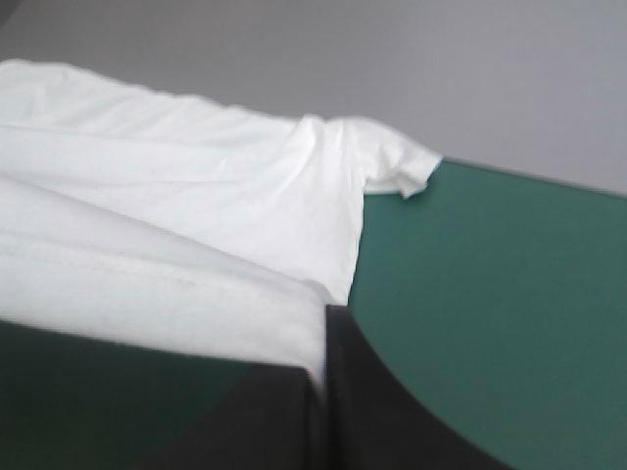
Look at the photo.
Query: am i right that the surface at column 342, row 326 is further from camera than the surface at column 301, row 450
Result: Yes
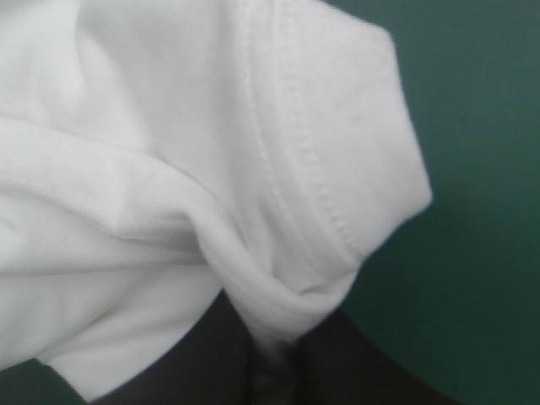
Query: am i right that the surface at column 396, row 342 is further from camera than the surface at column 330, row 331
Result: Yes
